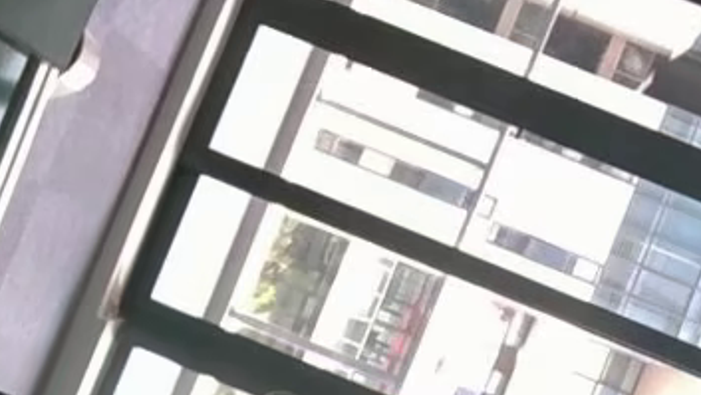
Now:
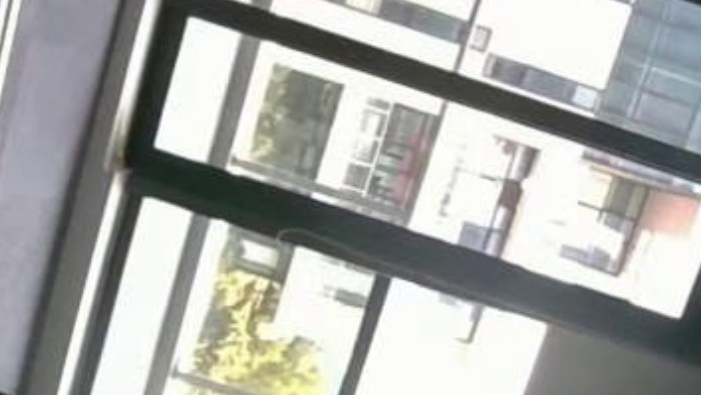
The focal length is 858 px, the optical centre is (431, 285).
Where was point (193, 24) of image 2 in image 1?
[204, 183]
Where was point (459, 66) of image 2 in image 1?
[464, 234]
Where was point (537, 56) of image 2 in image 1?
[539, 230]
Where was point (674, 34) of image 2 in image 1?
[674, 216]
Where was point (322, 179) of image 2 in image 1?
[318, 335]
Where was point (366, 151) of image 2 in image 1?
[366, 307]
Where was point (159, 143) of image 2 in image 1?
[156, 295]
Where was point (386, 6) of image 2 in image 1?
[397, 170]
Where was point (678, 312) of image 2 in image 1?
out of view
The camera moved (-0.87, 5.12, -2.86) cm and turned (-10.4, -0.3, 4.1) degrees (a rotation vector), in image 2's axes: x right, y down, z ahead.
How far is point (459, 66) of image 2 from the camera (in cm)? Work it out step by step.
In image 1: (464, 234)
Lens distortion: small
With the camera's turn undone = (464, 234) rotated by (10.4, 0.3, -4.1) degrees = (460, 72)
Shift in y = 72 - 66 = 6 px, too small to triangulate
Depth by eye ≈ 255.9 cm
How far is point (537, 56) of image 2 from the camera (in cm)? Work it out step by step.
In image 1: (539, 230)
Lens distortion: small
With the camera's turn undone = (539, 230) rotated by (10.4, 0.3, -4.1) degrees = (537, 62)
Shift in y = 62 - 56 = 6 px, too small to triangulate
Depth by eye ≈ 251.9 cm
